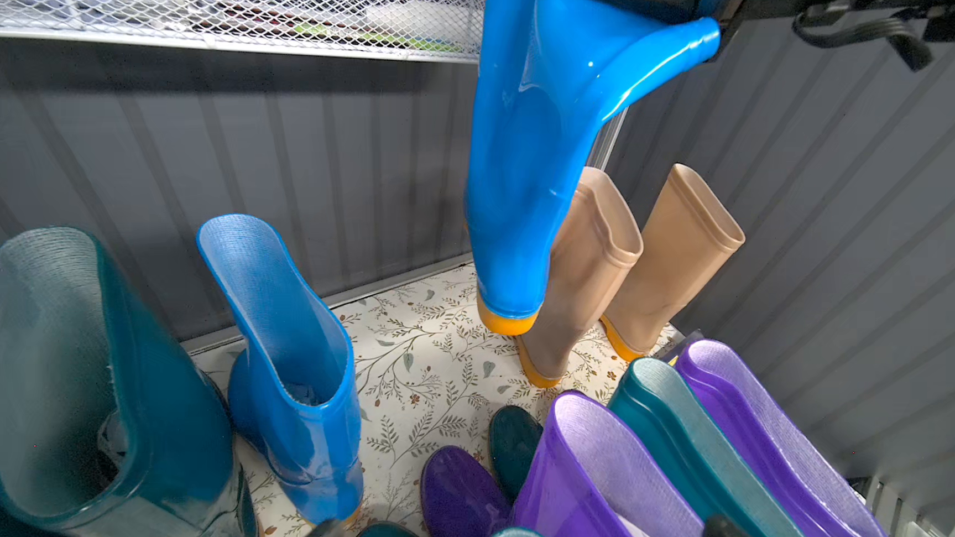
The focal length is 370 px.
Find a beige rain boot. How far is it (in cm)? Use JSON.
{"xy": [692, 235], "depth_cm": 48.8}
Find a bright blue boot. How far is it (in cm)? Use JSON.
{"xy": [242, 253], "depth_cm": 26.7}
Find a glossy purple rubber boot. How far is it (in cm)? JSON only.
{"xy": [799, 477], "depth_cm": 24.6}
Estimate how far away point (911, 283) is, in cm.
50.9
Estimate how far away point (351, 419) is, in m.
0.239
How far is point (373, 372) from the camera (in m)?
0.512
